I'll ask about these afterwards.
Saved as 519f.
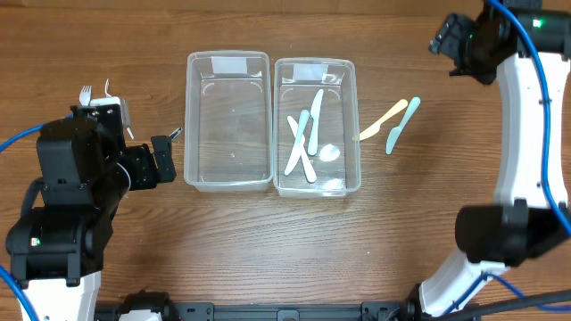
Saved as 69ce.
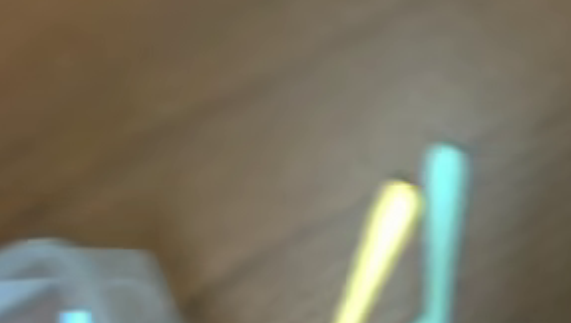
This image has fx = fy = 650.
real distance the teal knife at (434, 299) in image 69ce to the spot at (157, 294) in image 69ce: 16.6 centimeters
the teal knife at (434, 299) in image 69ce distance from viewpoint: 35.1 centimeters
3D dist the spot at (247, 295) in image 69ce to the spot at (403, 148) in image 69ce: 12.5 centimeters
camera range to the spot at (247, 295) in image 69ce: 38.4 centimeters
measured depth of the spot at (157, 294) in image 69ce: 40.0 centimeters
